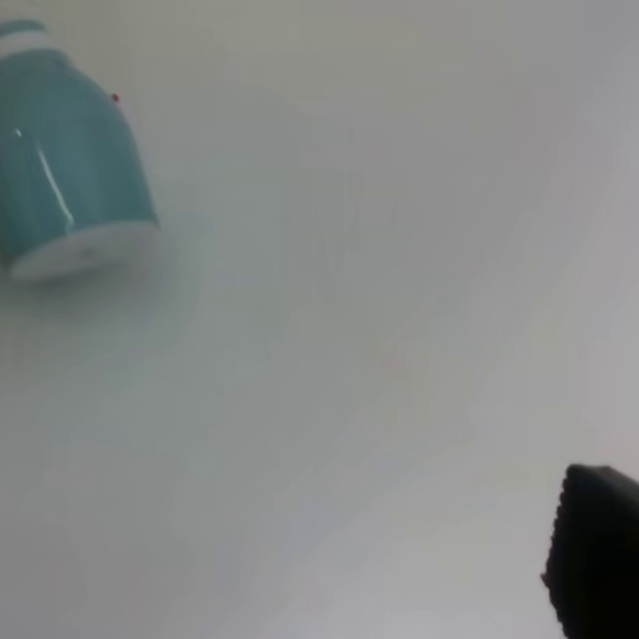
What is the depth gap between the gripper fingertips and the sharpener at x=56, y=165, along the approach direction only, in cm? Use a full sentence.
The along-axis distance from the fingertips to the sharpener at x=56, y=165 works out to 19 cm.
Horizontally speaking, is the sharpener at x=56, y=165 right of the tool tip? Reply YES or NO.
NO.
